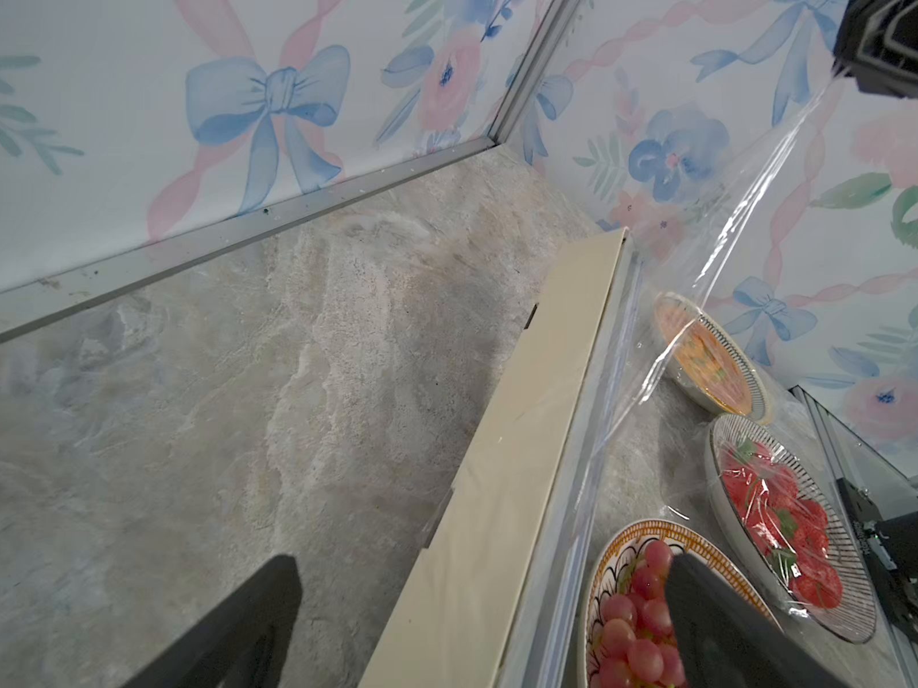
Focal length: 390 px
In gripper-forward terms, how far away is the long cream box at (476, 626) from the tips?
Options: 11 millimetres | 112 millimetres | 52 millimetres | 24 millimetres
24 millimetres
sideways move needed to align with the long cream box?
3 millimetres to the left
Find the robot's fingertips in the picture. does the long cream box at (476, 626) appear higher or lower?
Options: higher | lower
lower
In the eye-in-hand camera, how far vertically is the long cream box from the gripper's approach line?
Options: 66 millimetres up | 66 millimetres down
66 millimetres down
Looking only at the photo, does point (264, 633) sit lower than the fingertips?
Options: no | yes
yes
